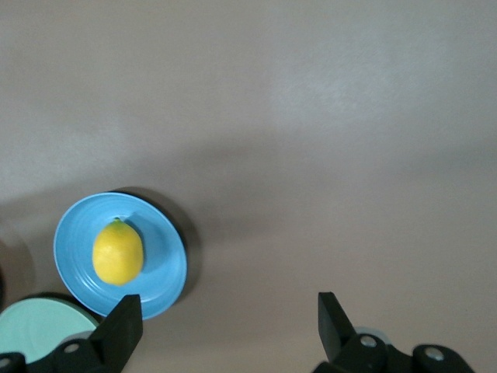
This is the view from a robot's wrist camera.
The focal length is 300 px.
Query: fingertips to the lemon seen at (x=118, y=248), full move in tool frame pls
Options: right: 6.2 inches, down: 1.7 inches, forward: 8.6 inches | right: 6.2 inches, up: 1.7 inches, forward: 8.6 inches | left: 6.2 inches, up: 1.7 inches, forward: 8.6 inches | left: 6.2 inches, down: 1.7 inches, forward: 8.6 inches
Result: left: 6.2 inches, down: 1.7 inches, forward: 8.6 inches
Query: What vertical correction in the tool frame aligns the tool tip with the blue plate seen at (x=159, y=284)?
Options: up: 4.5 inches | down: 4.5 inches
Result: down: 4.5 inches
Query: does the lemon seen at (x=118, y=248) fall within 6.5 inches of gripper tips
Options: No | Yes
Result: No
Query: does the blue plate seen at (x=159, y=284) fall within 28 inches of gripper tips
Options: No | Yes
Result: Yes
